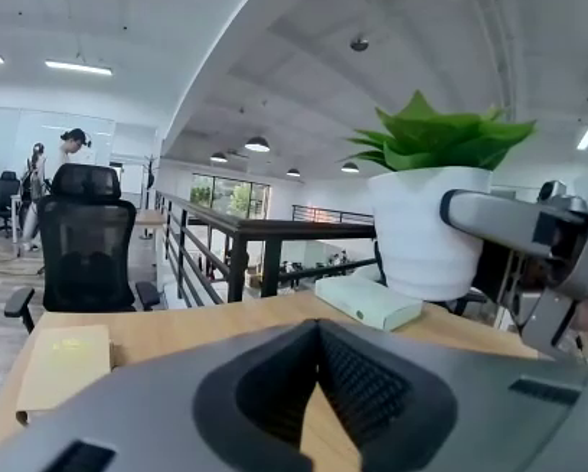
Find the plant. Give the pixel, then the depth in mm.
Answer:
(435, 208), 132 mm

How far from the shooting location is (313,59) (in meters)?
3.014

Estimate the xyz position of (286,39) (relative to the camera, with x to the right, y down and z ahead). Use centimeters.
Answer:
(-17.6, -302.4, 259.3)

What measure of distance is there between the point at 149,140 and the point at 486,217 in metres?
5.624

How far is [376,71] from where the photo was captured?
3033 millimetres

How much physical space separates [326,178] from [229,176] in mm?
3142

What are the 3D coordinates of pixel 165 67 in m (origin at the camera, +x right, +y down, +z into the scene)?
(-2.716, -3.346, 3.329)

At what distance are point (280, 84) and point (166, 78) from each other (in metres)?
2.546

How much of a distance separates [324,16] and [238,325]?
138.12 inches

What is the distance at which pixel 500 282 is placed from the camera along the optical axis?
158mm

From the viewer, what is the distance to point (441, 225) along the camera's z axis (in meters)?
0.133

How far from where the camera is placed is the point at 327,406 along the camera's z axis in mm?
340

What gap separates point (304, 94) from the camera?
4.159 m

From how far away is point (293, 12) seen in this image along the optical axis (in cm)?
202.9

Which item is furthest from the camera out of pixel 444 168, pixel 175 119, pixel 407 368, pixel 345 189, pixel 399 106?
pixel 345 189

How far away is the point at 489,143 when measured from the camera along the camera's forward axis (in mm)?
104

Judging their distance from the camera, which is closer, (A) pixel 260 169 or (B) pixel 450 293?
(B) pixel 450 293

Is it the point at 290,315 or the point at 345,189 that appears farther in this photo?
the point at 345,189
